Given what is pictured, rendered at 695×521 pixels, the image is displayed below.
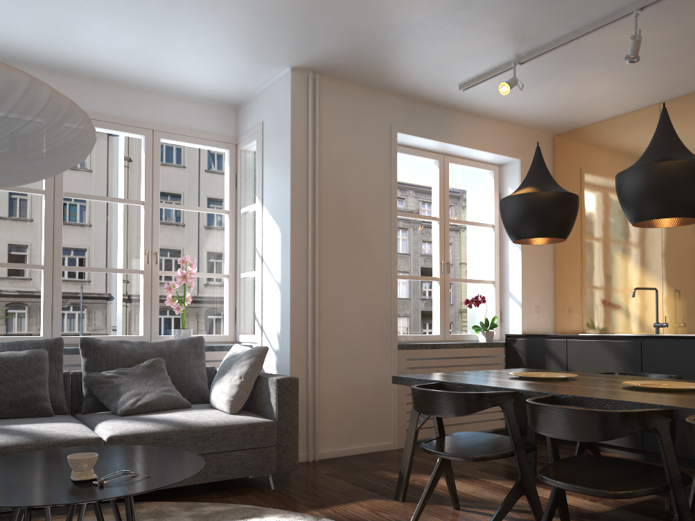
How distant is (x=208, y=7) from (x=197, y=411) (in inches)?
92.8

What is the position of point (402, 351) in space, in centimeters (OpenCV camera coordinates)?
(44, 72, 478)

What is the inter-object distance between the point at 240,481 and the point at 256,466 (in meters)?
0.33

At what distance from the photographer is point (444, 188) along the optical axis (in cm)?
550

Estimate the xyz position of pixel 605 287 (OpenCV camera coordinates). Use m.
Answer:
(2.28, 0.24, 5.40)

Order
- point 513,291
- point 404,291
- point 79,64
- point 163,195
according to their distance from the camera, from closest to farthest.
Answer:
point 79,64, point 513,291, point 163,195, point 404,291

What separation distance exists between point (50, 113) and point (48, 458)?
1212 millimetres

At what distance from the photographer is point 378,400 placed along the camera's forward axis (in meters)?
4.62

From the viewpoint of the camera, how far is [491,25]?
386cm

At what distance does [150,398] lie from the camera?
3.59 m

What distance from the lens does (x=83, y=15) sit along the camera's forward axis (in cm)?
374

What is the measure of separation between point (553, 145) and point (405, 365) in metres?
2.74

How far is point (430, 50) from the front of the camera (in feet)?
13.8

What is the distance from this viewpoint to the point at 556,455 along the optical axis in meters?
2.47

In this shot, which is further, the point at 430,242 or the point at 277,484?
the point at 430,242

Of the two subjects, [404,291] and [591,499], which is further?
[404,291]

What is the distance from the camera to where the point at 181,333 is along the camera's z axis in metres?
4.59

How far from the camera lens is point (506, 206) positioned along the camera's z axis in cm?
327

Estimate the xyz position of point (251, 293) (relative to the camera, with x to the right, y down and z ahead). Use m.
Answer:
(-4.70, 1.62, 29.86)

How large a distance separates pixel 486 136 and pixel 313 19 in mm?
2256

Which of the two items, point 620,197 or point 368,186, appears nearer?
point 620,197

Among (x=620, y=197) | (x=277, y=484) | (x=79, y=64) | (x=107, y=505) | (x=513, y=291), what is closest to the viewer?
(x=620, y=197)

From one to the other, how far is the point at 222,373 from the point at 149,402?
477 mm
